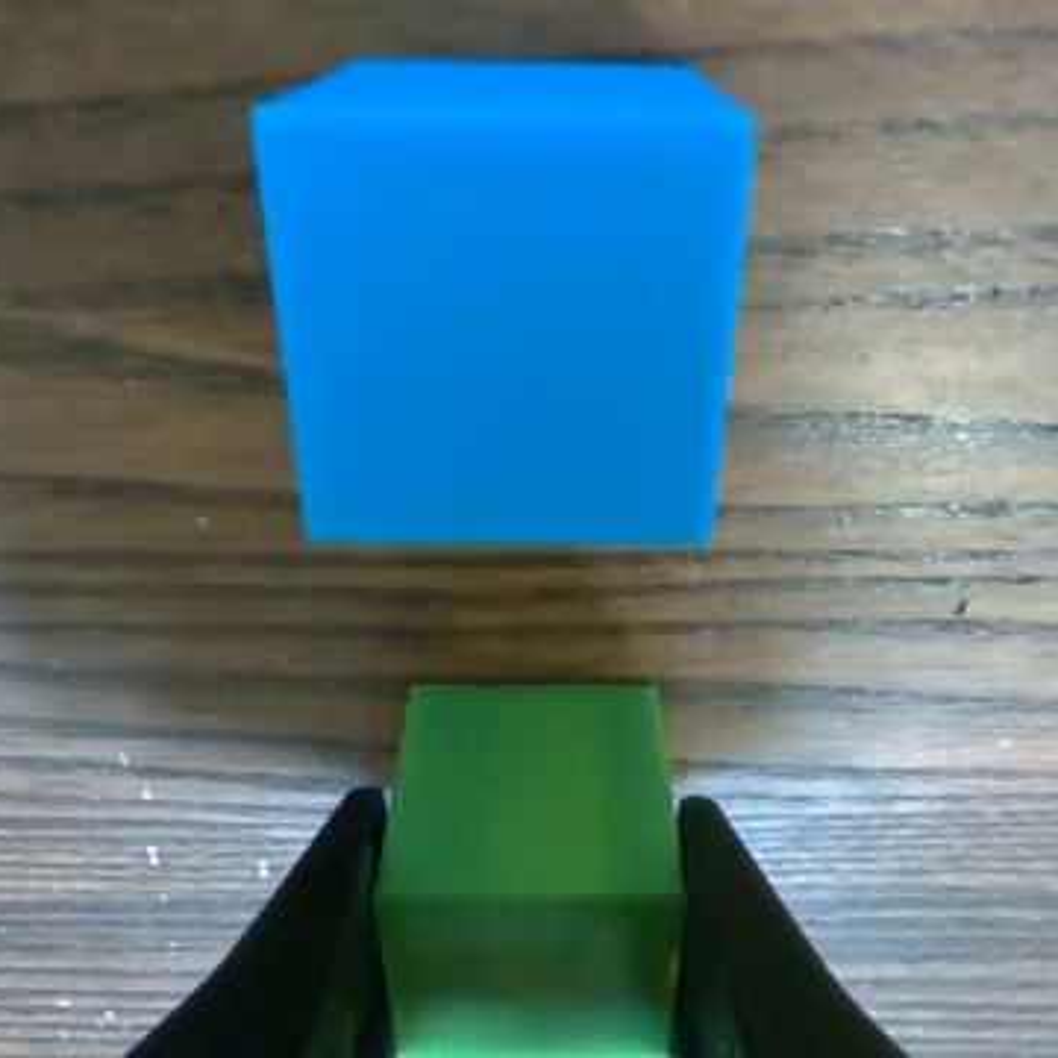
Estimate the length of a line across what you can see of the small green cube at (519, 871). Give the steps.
Physical size ~ 2.6 cm
Edges: (377, 871), (680, 871)
Size in the image = 680 - 377 = 303 px
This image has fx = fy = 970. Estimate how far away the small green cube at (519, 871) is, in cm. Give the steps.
Distance = focal length * physical size / size in the image = 970 * 2.6 / 303 = 8.3 cm
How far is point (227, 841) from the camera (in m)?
0.115
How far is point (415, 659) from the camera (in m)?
0.101
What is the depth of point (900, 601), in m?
0.098
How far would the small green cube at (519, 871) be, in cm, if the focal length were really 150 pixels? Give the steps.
Distance = focal length * physical size / size in the image = 150 * 2.6 / 303 = 1.3 cm
